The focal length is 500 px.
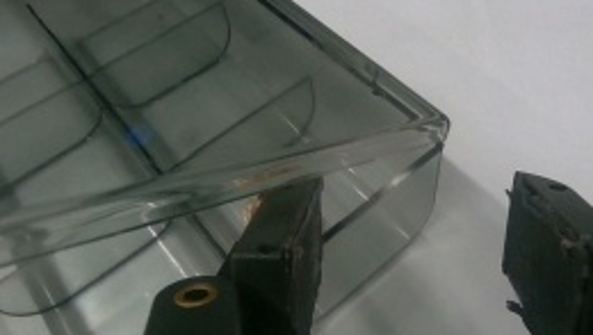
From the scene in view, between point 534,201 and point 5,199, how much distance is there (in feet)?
0.610

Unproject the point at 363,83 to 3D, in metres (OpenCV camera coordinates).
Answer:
(0.020, -0.024, 0.141)

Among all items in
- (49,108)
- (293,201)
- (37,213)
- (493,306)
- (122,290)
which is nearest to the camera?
(293,201)

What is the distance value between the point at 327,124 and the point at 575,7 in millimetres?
129

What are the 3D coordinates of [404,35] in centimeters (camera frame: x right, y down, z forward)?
(4.8, -5.8, 21.6)

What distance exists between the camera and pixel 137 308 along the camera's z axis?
6.40 inches

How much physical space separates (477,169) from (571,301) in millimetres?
105

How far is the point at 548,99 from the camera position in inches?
7.23

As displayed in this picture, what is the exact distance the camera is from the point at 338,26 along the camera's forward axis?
0.227 metres

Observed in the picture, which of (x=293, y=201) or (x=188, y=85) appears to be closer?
(x=293, y=201)

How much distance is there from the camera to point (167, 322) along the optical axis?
0.219ft

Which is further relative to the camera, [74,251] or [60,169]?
[60,169]

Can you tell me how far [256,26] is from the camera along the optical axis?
18.8 centimetres

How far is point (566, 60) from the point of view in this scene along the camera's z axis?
0.633 ft

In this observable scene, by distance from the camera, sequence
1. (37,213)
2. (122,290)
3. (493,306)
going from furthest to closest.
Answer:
(37,213) > (122,290) > (493,306)

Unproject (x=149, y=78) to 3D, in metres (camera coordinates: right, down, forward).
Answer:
(-0.060, -0.037, 0.221)

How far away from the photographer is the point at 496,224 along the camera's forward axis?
0.516 feet

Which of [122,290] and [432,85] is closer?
[122,290]

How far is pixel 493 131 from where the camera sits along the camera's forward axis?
17.9cm

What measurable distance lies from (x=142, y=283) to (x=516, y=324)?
0.119m

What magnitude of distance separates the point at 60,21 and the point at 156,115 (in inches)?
3.17

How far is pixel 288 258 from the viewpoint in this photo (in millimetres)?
75

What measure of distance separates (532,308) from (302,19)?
113 mm
